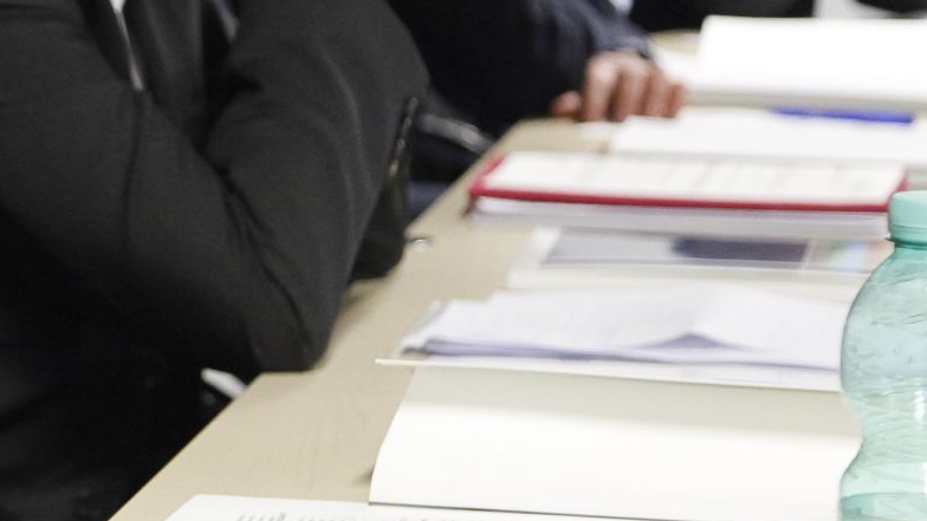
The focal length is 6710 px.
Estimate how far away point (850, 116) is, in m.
4.855
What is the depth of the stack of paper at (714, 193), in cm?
414.2
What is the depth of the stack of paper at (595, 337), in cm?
363.3
